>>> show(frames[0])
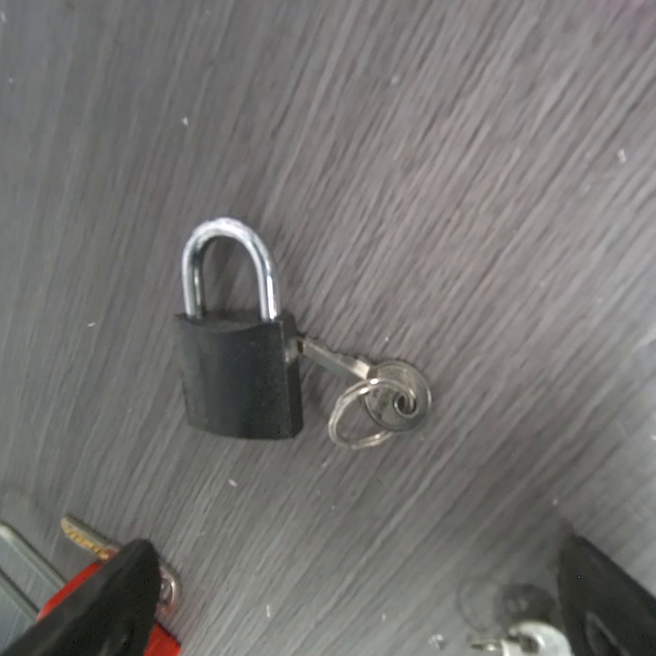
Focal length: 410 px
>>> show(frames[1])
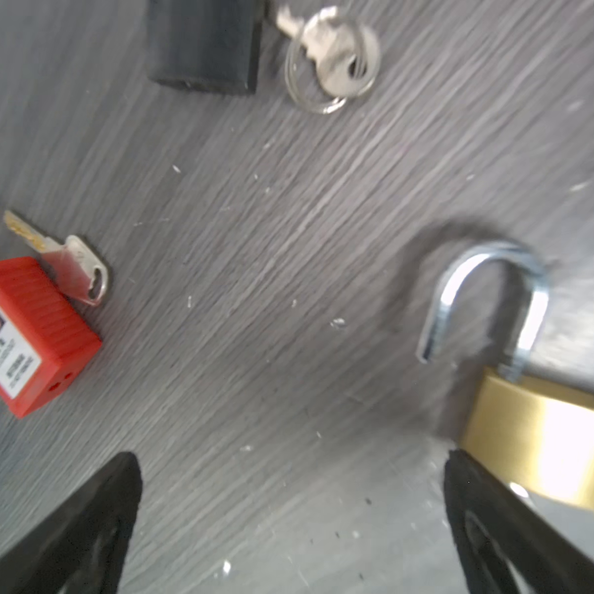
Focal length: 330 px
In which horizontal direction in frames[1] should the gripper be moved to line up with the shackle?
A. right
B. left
A
